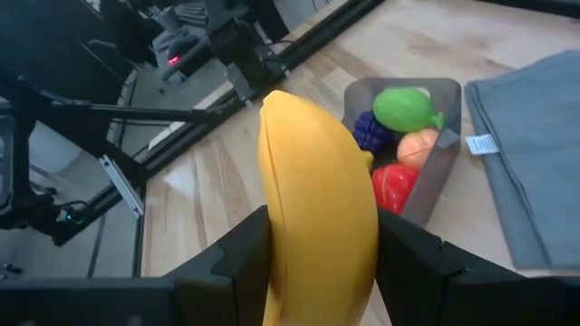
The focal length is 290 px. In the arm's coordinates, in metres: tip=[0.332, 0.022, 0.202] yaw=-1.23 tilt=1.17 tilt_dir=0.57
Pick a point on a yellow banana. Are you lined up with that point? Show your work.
Yellow banana: pixel (317, 227)
Spot straight below the gripper: (319, 213)
Offset right in the image ≈ 0.006 m
Offset up in the image ≈ -0.018 m
Image right, in the arm's axes = (cos(yaw), sin(yaw)) = (cos(-1.23), sin(-1.23)) = (0.334, -0.942)
Image up, in the arm's axes = (-sin(yaw), cos(yaw)) = (0.942, 0.334)
Move = offset right × image right + offset up × image up = 0.006 × (0.334, -0.942) + (-0.018) × (0.942, 0.334) = (-0.015, -0.012) m
Target = tip + move = (0.332, 0.022) + (-0.015, -0.012) = (0.317, 0.010) m
Length of the move = √((-0.015)² + (-0.012)²) = 0.019 m
Lined up (within 0.02 m)? 0.019 < 0.02, so yes
